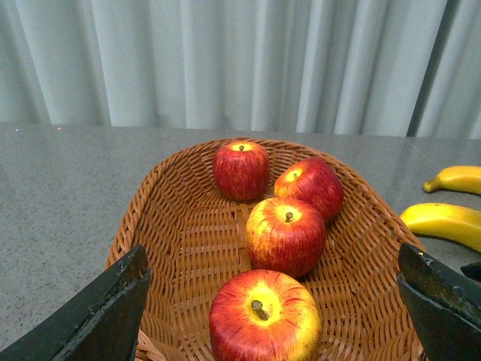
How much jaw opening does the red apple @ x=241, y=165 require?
Probably around 6.7 cm.
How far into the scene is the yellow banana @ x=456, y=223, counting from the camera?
Somewhere near 33.2 cm.
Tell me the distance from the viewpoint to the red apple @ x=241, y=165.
It's 34.0 cm away.
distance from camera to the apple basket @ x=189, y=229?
I'd estimate 33.5 cm.
